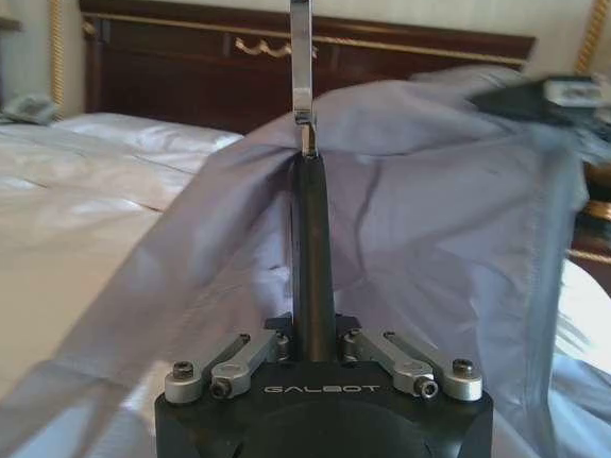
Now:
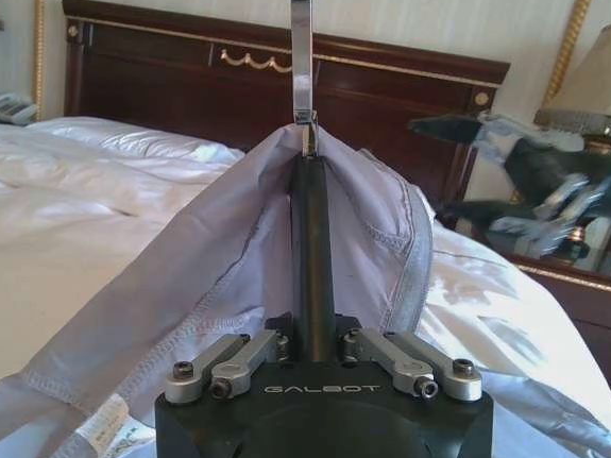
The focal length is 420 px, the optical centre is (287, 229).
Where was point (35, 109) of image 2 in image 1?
[57, 109]
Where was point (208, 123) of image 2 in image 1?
[227, 114]
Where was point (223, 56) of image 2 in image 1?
[239, 46]
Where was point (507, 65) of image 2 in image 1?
[532, 39]
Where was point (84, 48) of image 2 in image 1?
[101, 45]
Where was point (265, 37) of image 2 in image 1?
[281, 24]
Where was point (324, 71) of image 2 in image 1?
[342, 55]
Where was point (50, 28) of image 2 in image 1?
[67, 26]
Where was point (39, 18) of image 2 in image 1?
[56, 17]
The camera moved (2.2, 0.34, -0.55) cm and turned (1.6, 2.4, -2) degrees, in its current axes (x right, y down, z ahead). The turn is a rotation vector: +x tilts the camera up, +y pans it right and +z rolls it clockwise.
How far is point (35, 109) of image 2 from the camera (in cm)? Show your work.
Match in image 1: (57, 109)
Lens distortion: small
With the camera's turn undone = (57, 109) rotated by (-1.6, -2.4, 2) degrees = (40, 111)
Disparity in x = 40 − 35 = 5 px, too small to triangulate
Depth ≈ 203.4 cm
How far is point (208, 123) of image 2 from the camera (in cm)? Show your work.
Match in image 1: (227, 114)
Lens distortion: small
With the camera's turn undone = (227, 114) rotated by (-1.6, -2.4, 2) degrees = (213, 123)
Disparity in x = 213 − 208 = 5 px, too small to triangulate
Depth ≈ 191.1 cm
